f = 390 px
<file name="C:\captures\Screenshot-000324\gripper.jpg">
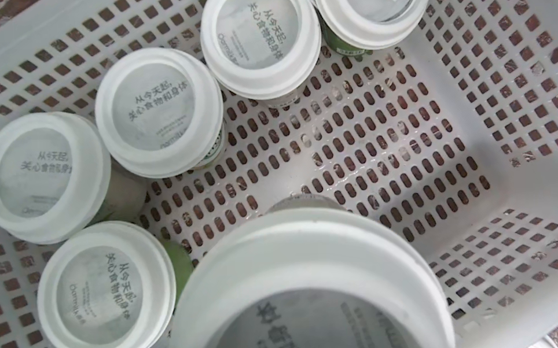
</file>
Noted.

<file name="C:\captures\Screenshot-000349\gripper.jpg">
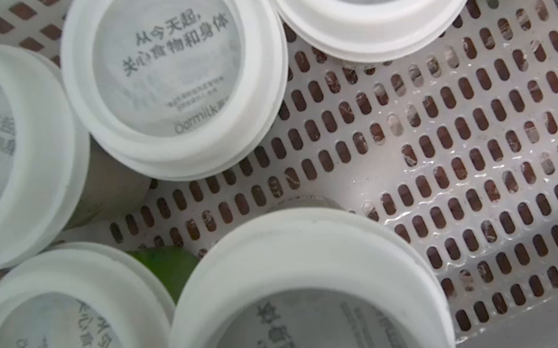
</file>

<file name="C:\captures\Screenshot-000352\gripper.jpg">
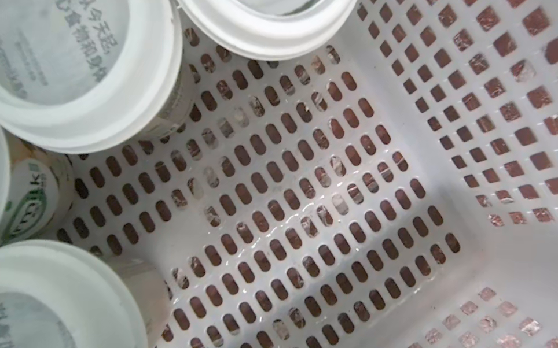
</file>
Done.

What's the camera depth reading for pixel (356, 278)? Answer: 7.7 in
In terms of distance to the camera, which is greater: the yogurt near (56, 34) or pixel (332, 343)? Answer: Pixel (332, 343)
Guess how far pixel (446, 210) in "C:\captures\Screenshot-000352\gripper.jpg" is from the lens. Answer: 7.7 in
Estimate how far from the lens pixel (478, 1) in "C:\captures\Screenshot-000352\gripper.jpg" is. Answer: 5.1 in
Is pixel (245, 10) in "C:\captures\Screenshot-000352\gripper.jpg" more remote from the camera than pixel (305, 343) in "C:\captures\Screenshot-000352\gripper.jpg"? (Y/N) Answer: N
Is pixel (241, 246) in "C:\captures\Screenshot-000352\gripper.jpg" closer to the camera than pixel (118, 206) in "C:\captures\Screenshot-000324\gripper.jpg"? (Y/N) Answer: Y
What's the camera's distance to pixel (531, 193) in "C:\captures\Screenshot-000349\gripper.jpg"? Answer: 7.1 in
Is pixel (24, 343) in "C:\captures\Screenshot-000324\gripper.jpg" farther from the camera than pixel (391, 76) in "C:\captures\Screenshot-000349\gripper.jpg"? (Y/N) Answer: Y
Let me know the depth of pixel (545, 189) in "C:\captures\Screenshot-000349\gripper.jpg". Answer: 7.0 in
